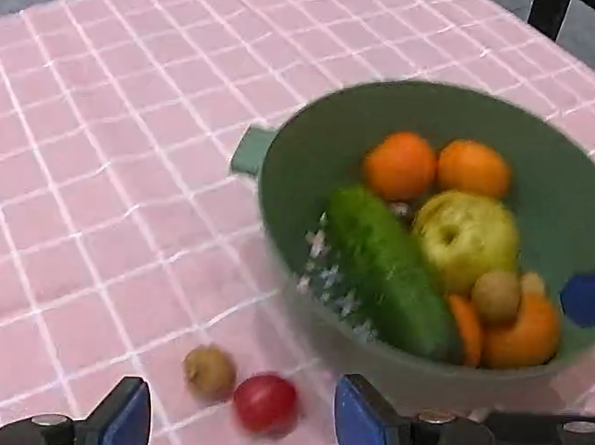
To stop the green cucumber from being pushed sideways into the red tomato at (265, 400), which side of the green cucumber should a stopper go on, right or left, as the camera sees it?
a. right
b. left
b

In top-left-origin pixel coordinates, would checking whether the y of the green cucumber is below the y of the red tomato at (265, 400) numerically return true?
a. no
b. yes
b

For a narrow frame that holds only half the photo, left or right, which half should go in so the part of the green bowl at (576, 227) is included?
a. right
b. left
a

If the photo were rotated 180 degrees, which side of the red tomato at (265, 400) would the green cucumber be on, right or left?
a. left
b. right
a

Sliding the camera sideways to get the green bowl at (576, 227) out of the shot quickest, which way should it move, left or right?
a. left
b. right
a

